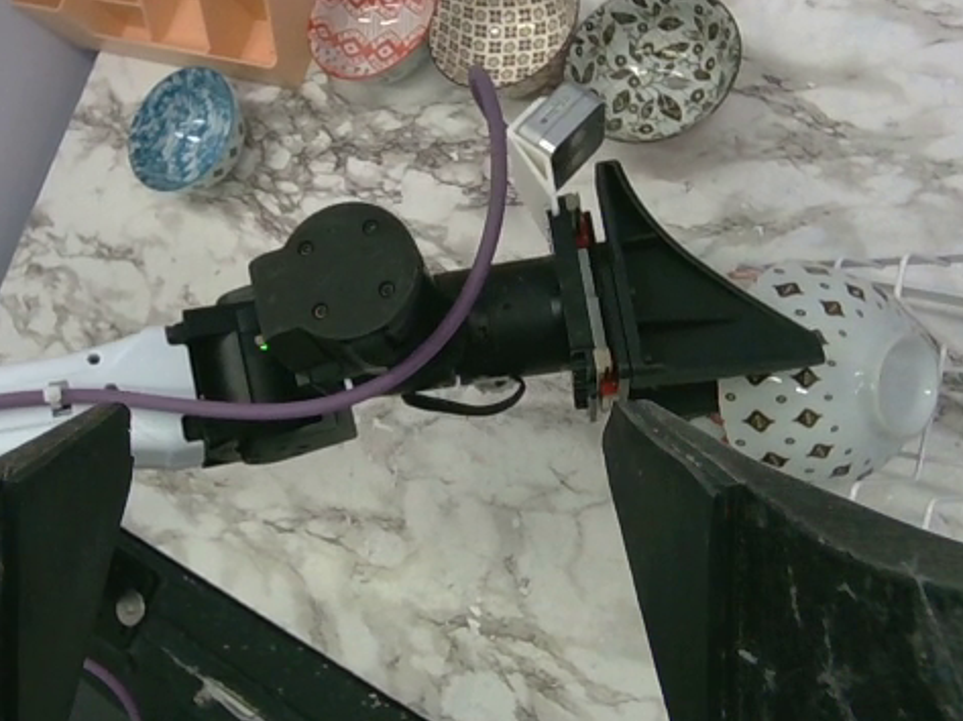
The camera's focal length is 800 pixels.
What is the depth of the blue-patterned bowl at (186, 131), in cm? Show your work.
True span: about 10.8 cm
Opposite edges: (188, 70), (188, 188)
Apparent span = 188 - 70 = 118 px
Distance = focal length * true span / apparent span = 800 * 10.8 / 118 = 73.2 cm
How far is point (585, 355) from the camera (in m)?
0.330
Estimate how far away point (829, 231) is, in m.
0.518
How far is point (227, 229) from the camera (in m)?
0.736
